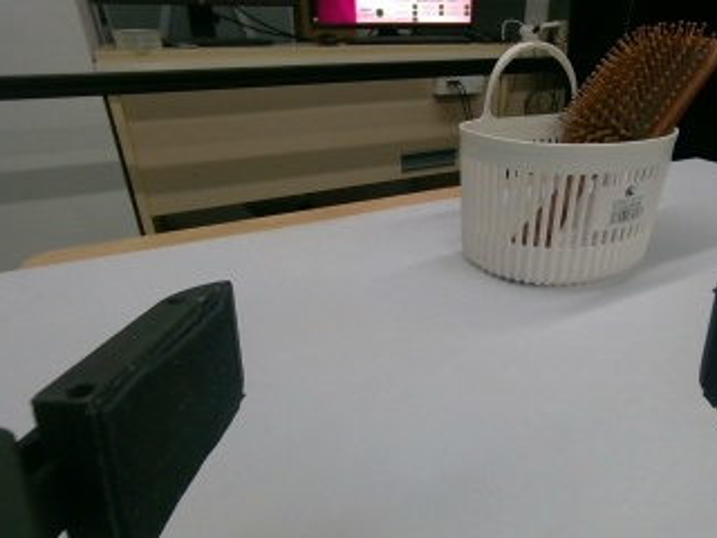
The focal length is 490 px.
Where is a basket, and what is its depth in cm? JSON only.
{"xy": [561, 198], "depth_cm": 30.7}
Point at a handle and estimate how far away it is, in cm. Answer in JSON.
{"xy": [541, 45], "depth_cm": 37.4}
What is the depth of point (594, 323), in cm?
30.2
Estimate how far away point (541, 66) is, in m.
1.52
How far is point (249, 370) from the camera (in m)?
0.26
